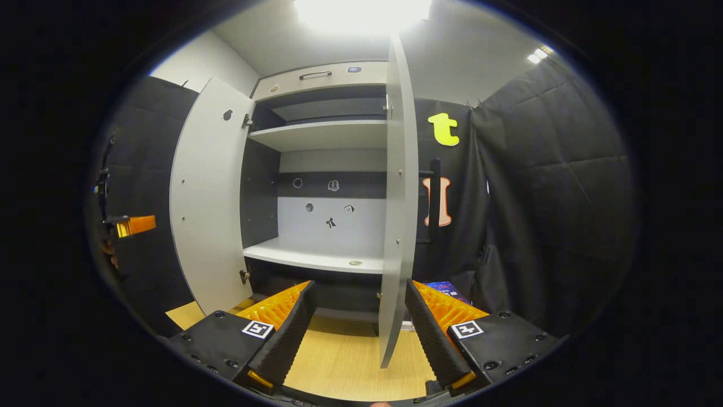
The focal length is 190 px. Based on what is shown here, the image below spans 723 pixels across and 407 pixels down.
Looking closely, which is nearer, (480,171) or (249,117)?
(249,117)

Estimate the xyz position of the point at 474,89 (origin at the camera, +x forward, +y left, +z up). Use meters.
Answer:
(0.883, -0.841, 1.014)

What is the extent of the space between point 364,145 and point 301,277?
1.991ft

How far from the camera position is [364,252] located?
25.12 inches

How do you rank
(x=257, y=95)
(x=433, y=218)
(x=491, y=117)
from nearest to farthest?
(x=433, y=218) → (x=257, y=95) → (x=491, y=117)

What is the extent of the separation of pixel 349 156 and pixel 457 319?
2.412 feet

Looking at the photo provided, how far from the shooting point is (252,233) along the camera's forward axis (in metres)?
0.56

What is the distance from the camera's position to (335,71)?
410 mm

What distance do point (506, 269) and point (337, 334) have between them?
91.9cm

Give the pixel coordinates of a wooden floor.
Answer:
(345, 350)

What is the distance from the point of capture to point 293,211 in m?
0.77

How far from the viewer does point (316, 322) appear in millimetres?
543

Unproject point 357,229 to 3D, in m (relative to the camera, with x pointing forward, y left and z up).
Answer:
(0.747, 0.023, -0.100)

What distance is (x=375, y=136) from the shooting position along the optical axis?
0.55 m

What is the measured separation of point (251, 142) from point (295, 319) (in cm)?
63.1

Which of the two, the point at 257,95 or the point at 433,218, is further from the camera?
the point at 257,95

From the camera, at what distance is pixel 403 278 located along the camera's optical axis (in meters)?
0.19

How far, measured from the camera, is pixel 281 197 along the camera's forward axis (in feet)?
2.51
